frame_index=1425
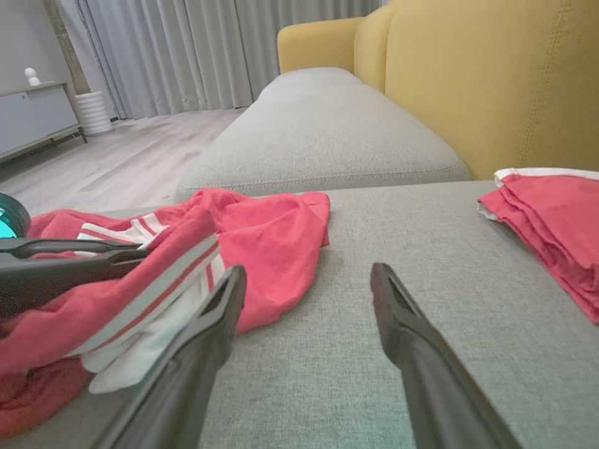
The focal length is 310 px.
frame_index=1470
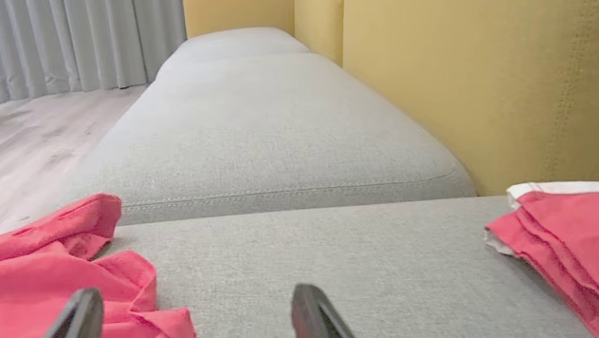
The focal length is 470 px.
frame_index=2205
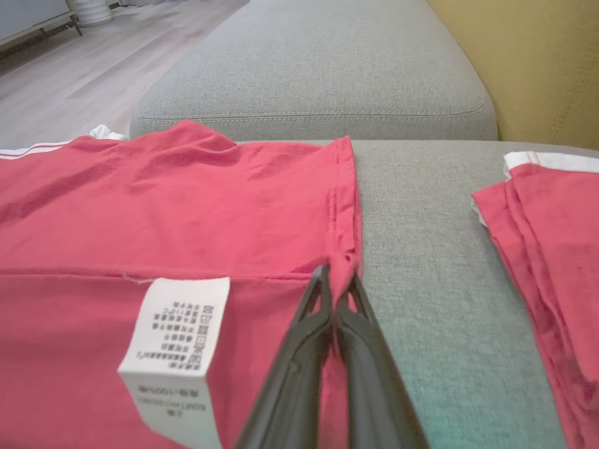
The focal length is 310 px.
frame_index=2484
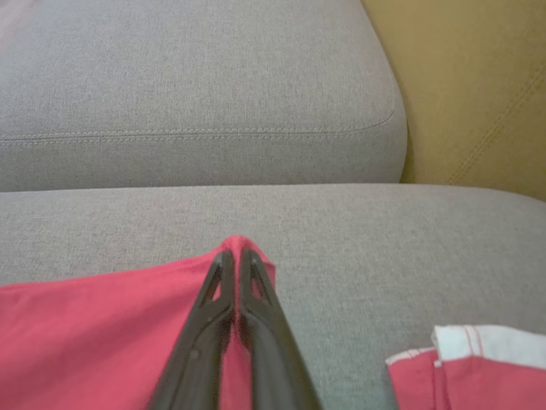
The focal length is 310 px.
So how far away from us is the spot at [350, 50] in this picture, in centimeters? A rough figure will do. 41 cm
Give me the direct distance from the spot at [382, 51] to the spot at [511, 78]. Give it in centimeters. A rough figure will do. 18 cm
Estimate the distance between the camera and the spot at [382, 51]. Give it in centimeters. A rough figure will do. 44 cm
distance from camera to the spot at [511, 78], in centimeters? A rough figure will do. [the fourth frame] 30 cm
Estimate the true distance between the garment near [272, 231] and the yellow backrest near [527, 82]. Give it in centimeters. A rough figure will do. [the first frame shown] 45 cm
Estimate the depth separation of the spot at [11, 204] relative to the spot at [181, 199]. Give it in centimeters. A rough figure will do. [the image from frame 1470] 86 cm
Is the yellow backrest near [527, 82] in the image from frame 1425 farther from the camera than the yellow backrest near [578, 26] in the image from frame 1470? no
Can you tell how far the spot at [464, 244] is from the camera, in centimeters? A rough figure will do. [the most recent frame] 23 cm
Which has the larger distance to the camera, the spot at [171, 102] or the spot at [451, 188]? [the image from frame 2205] the spot at [171, 102]
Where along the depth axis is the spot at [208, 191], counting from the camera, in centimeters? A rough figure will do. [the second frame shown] 57 cm
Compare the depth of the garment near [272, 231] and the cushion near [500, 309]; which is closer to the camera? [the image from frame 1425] the cushion
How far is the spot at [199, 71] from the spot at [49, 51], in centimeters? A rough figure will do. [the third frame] 252 cm
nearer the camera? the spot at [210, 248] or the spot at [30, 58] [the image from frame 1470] the spot at [210, 248]
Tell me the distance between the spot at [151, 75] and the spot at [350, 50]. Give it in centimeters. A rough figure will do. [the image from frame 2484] 24 cm
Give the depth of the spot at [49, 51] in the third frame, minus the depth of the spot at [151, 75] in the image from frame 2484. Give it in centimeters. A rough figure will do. 191 cm
